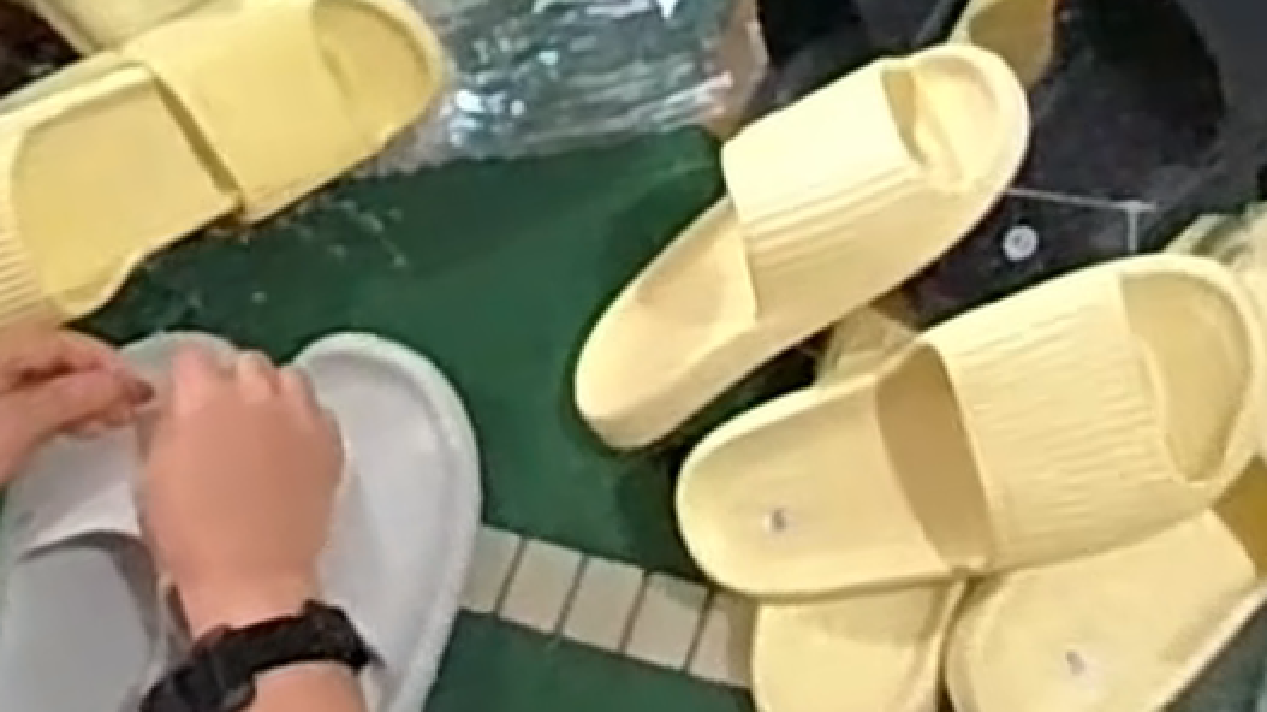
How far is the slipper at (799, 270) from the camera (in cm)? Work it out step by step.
Edge pixels: (573, 380), (1022, 86)
Real size across the line of sight ≈ 23.4 cm
Apparent size = √((1022 - 573)² + (380 - 86)²) = 537 px
Focal length ≈ 1920 px
Distance = focal length × real size / apparent size = 1920 × 23.4 / 537 = 83.7 cm
